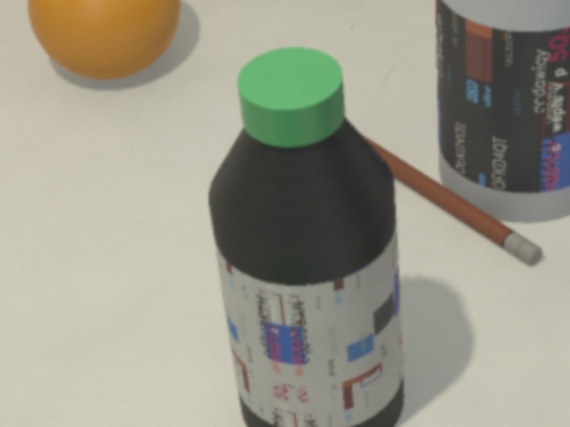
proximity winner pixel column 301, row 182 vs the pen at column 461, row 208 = pixel column 301, row 182
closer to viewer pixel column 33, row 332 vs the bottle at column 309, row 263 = bottle at column 309, row 263
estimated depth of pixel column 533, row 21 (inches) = 20.4
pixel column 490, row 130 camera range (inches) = 21.8
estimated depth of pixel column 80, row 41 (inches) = 25.0
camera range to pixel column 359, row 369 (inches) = 18.7
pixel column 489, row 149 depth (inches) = 22.1
